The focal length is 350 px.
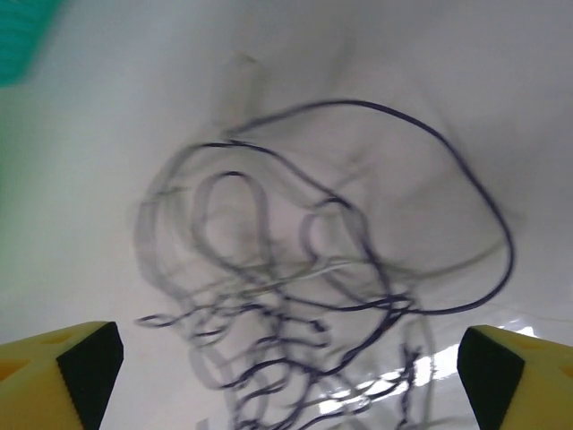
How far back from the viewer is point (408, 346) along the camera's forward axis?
0.146 metres

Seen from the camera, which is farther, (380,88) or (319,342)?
(319,342)

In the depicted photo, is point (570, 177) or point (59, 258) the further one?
point (59, 258)

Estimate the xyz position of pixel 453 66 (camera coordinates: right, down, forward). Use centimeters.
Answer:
(5.9, -5.2, 12.2)

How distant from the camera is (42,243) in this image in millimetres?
252

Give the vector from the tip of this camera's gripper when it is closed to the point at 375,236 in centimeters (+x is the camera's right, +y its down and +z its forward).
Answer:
(3.6, -2.5, 5.1)

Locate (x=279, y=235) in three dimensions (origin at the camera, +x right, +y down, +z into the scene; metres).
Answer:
(-0.002, 0.009, 0.164)

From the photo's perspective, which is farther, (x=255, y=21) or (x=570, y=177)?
(x=255, y=21)

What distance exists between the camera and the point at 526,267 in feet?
0.401

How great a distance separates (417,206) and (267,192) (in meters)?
0.066

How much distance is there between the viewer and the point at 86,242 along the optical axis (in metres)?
0.229

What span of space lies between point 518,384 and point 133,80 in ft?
0.670

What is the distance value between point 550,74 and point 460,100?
2.6 centimetres

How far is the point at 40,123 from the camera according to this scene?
0.752ft

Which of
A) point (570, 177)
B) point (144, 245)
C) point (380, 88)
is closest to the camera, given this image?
point (570, 177)

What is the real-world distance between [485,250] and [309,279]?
7.3 centimetres

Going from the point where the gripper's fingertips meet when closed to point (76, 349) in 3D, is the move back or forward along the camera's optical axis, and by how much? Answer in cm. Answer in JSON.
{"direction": "back", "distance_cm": 1.7}

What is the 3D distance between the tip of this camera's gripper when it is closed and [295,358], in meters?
0.087

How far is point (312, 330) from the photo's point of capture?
0.541ft

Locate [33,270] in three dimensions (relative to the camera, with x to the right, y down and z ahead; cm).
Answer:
(-19.0, 4.2, 26.4)

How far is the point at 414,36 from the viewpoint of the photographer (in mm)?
126

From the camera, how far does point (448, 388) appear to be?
14.1cm

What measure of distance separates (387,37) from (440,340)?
11.9 cm

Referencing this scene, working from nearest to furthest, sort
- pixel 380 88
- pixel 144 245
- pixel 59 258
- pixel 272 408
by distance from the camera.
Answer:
pixel 380 88
pixel 272 408
pixel 144 245
pixel 59 258

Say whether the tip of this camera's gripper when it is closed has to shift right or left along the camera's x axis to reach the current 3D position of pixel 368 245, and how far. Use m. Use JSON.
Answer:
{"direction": "right", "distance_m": 0.033}

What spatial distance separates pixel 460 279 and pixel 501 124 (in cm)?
5.7

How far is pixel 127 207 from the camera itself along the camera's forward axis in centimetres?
20.6
